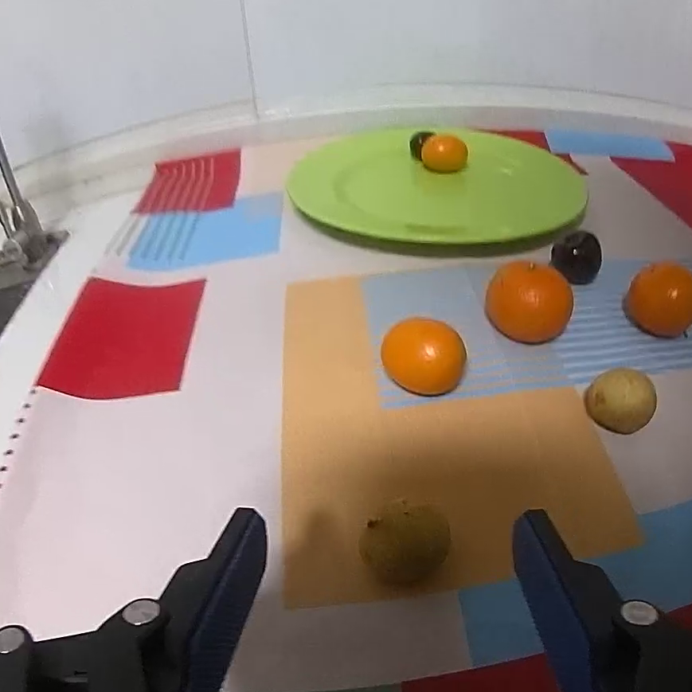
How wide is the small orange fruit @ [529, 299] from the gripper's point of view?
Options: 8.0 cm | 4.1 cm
4.1 cm
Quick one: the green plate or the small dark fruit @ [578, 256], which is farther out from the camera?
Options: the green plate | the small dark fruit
the green plate
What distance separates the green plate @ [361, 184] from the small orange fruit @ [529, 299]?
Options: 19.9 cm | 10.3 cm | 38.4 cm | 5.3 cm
19.9 cm
